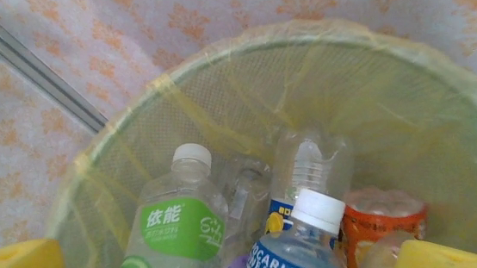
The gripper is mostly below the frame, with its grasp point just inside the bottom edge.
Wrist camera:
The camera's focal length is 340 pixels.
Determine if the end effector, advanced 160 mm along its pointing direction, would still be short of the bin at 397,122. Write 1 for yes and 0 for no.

0

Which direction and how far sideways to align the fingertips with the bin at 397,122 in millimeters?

105 mm to the right

